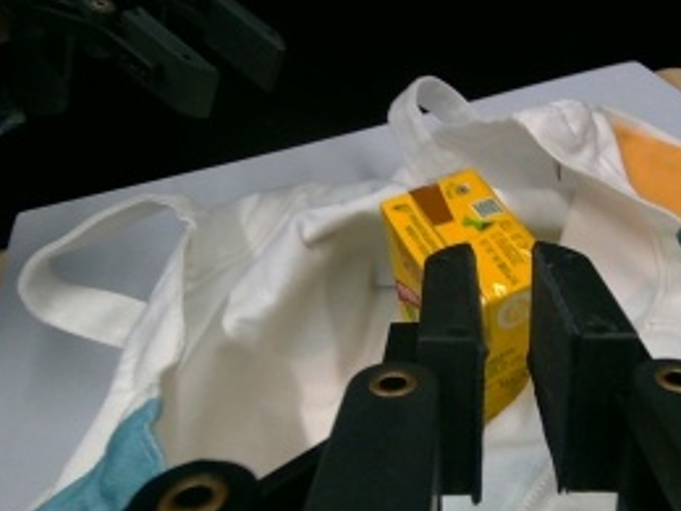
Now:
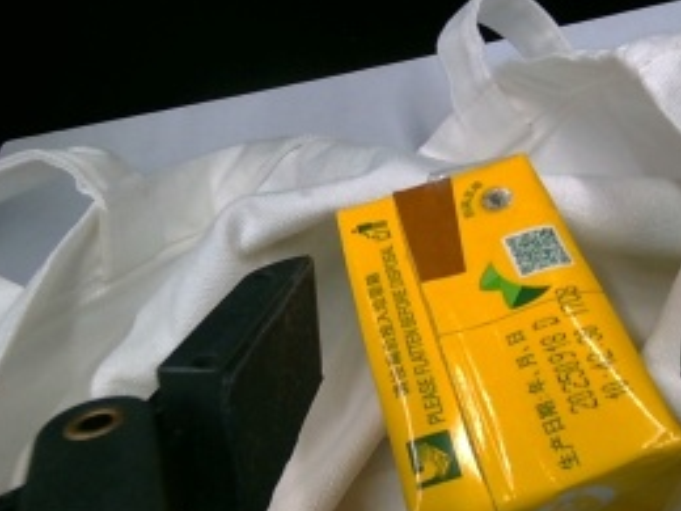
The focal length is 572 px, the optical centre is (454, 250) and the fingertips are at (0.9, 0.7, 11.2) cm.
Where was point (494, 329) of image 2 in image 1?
[472, 240]
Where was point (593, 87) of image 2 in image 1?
[499, 139]
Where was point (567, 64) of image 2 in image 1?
[483, 125]
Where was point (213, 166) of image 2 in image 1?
[242, 207]
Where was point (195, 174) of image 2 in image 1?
[231, 213]
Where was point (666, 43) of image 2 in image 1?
[537, 110]
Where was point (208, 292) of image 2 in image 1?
[288, 266]
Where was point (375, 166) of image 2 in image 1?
[377, 189]
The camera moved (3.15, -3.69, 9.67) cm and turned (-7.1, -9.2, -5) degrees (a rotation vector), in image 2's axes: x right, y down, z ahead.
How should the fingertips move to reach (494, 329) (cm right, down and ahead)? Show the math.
Same point in image 1: (472, 240)
Lens distortion: small
With the camera's turn undone = (472, 240) rotated by (7.1, 9.2, 5) degrees = (570, 173)
Shift in y = 173 - 329 = -156 px
Pixels from centre = 173 - 250 = -77 px
Depth = (focal length · move down - pixels from centre · move ahead) / shift = (572 · (-3.69) - (-77) · 9.67) / (-156) = (-2110.68 - (-744.59)) / (-156) = -1366.09 / (-156) = 8.8 cm
Right of the camera = (x - centre x) · depth / focal length = (494 - 454) · 8.8 / 572 = 0.6 cm
Down from the camera = (y - centre y) · depth / focal length = (329 - 250) · 8.8 / 572 = 1.2 cm
Offset = (right, down, depth) - fingertips = (0.6, 1.2, 8.8) - (0.9, 0.7, 11.2) = (-0.3, 0.5, -2.4) cm
Between the fingers? maybe
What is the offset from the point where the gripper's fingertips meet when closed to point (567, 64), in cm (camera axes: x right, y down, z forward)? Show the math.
Same point in image 1: (483, 125)
Lens distortion: small
With the camera's turn undone = (483, 125) rotated by (7.1, 9.2, 5) degrees = (594, 52)
Shift in x = 594 - 567 = 27 px
Pixels from centre = 594 - 454 = 140 px
Depth = (focal length · move right - pixels from centre · move ahead) / shift = (572 · 3.15 - 140 · 9.67) / 27 = (1801.8 - 1353.8) / 27 = 448 / 27 = 16.6 cm
Right of the camera = (x - centre x) · depth / focal length = (567 - 454) · 16.6 / 572 = 3.3 cm
Down from the camera = (y - centre y) · depth / focal length = (64 - 250) · 16.6 / 572 = -5.4 cm
Offset = (right, down, depth) - fingertips = (3.3, -5.4, 16.6) - (0.9, 0.7, 11.2) = (2.4, -6.1, 5.4) cm
Between the fingers? no
